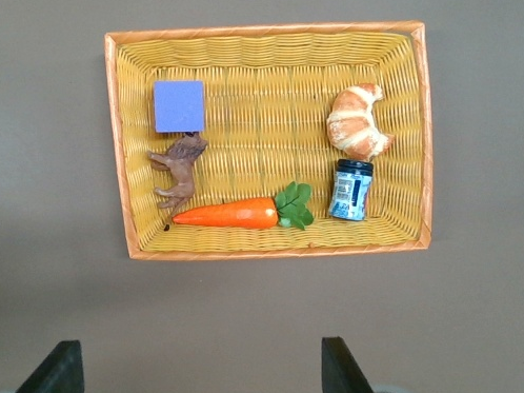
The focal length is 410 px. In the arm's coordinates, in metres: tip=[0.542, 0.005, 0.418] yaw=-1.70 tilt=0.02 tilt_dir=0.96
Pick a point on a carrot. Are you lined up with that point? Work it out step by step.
Carrot: pixel (228, 216)
Going straight down, the gripper lands at: (225, 209)
Error right in the picture ≈ 0.005 m
Error up in the picture ≈ -0.008 m
Picture right, in the arm's axes = (cos(yaw), sin(yaw)) = (cos(-1.70), sin(-1.70)) = (-0.129, -0.992)
Picture up, in the arm's axes = (-sin(yaw), cos(yaw)) = (0.992, -0.129)
Move = error right × picture right + error up × picture up = 0.005 × (-0.129, -0.992) + (-0.008) × (0.992, -0.129) = (-0.009, -0.004) m
Target = tip + move = (0.542, 0.005) + (-0.009, -0.004) = (0.533, 0.001) m
Length of the move = √((-0.009)² + (-0.004)²) = 0.010 m
Lined up (within 0.02 m)? 0.010 < 0.02, so yes
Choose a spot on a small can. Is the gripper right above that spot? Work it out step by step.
Small can: pixel (350, 191)
Going straight down, the gripper lands at: (225, 209)
Error right in the picture ≈ 0.164 m
Error up in the picture ≈ 0.025 m
Picture right, in the arm's axes = (cos(yaw), sin(yaw)) = (cos(-1.70), sin(-1.70)) = (-0.129, -0.992)
Picture up, in the arm's axes = (-sin(yaw), cos(yaw)) = (0.992, -0.129)
Move = error right × picture right + error up × picture up = 0.164 × (-0.129, -0.992) + 0.025 × (0.992, -0.129) = (0.004, -0.166) m
Target = tip + move = (0.542, 0.005) + (0.004, -0.166) = (0.546, -0.161) m
Length of the move = √(0.004² + (-0.166)²) = 0.166 m
Lined up (within 0.02 m)? 0.166 ≥ 0.02, so no
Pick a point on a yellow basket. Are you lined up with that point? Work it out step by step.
Yellow basket: pixel (118, 153)
Going straight down, the gripper lands at: (225, 209)
Error right in the picture ≈ -0.128 m
Error up in the picture ≈ 0.078 m
Picture right, in the arm's axes = (cos(yaw), sin(yaw)) = (cos(-1.70), sin(-1.70)) = (-0.129, -0.992)
Picture up, in the arm's axes = (-sin(yaw), cos(yaw)) = (0.992, -0.129)
Move = error right × picture right + error up × picture up = -0.128 × (-0.129, -0.992) + 0.078 × (0.992, -0.129) = (0.094, 0.117) m
Target = tip + move = (0.542, 0.005) + (0.094, 0.117) = (0.636, 0.122) m
Length of the move = √(0.094² + 0.117²) = 0.150 m
Lined up (within 0.02 m)? 0.150 ≥ 0.02, so no
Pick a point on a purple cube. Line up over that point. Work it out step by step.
Purple cube: pixel (179, 106)
Going straight down, the gripper lands at: (225, 209)
Error right in the picture ≈ -0.053 m
Error up in the picture ≈ 0.133 m
Picture right, in the arm's axes = (cos(yaw), sin(yaw)) = (cos(-1.70), sin(-1.70)) = (-0.129, -0.992)
Picture up, in the arm's axes = (-sin(yaw), cos(yaw)) = (0.992, -0.129)
Move = error right × picture right + error up × picture up = -0.053 × (-0.129, -0.992) + 0.133 × (0.992, -0.129) = (0.139, 0.035) m
Target = tip + move = (0.542, 0.005) + (0.139, 0.035) = (0.681, 0.040) m
Length of the move = √(0.139² + 0.035²) = 0.143 m
Lined up before the move (within 0.02 m)? 0.143 ≥ 0.02, so no
